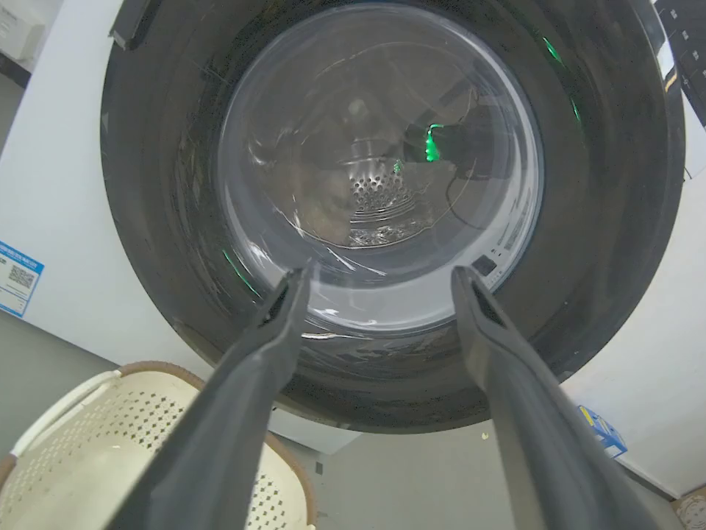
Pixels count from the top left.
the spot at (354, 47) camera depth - 338 millimetres.
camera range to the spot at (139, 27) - 280 millimetres.
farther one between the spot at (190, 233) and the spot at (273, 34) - The spot at (190, 233).
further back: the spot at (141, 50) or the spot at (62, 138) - The spot at (62, 138).
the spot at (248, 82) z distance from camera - 347 millimetres.
